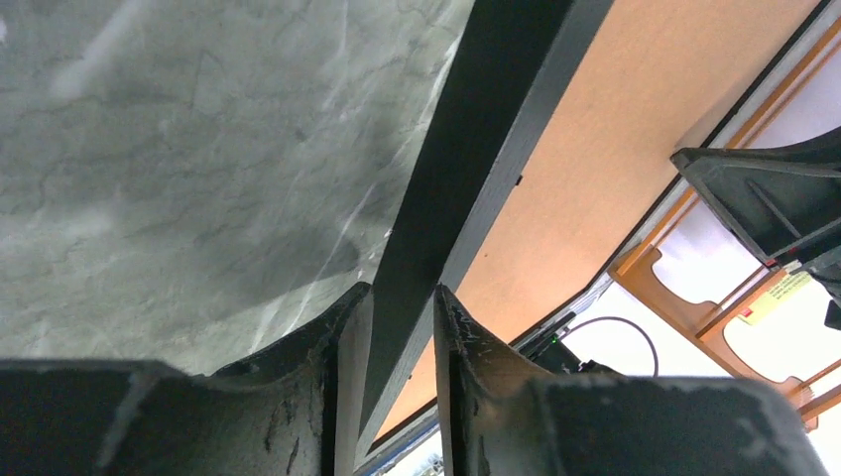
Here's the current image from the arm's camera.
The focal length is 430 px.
<question>How far do the arm's fingertips sit from the plain brown cardboard backing board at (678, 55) in cm?</question>
<answer>21.0 centimeters.</answer>
